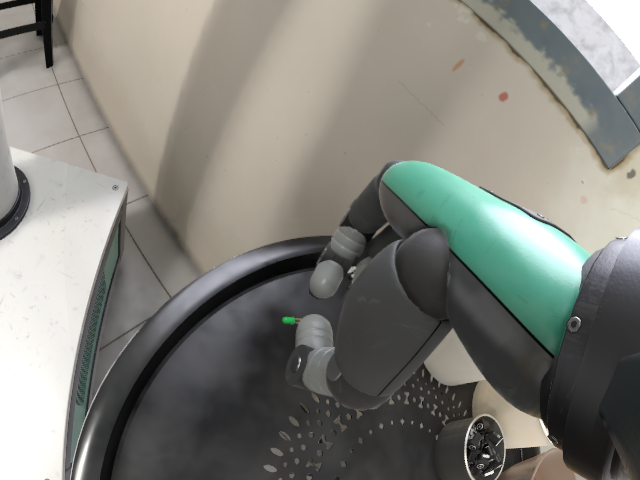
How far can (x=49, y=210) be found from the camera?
38.5 cm

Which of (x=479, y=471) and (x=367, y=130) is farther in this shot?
(x=367, y=130)

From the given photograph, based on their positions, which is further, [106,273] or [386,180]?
[106,273]

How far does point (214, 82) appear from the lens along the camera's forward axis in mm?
493

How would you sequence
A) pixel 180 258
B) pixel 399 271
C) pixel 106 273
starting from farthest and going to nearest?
pixel 180 258
pixel 106 273
pixel 399 271

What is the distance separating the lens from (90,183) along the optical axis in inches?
17.60

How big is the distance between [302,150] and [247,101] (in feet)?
0.418

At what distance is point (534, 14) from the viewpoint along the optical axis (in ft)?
0.681

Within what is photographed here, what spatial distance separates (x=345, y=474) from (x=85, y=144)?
1036 mm

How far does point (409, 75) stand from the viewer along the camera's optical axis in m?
0.315

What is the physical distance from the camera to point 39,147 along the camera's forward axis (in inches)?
26.77

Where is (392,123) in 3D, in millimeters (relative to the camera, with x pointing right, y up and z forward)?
(83, 134, 352)

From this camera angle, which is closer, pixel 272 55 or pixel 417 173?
pixel 417 173

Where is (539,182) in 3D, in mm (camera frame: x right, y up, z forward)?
(225, 59, 278)

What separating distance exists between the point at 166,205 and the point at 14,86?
0.813 metres

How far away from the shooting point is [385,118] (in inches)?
13.96

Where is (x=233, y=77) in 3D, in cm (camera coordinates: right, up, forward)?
(-13.8, 25.9, 46.3)

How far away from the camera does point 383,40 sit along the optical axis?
31.2 centimetres

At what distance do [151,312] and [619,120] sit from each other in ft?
2.871

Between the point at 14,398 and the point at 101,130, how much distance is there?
2.808 ft

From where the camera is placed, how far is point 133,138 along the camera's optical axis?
2.488 feet

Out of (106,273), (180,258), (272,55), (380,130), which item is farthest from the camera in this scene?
(180,258)

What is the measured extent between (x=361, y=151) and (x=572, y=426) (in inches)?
14.91
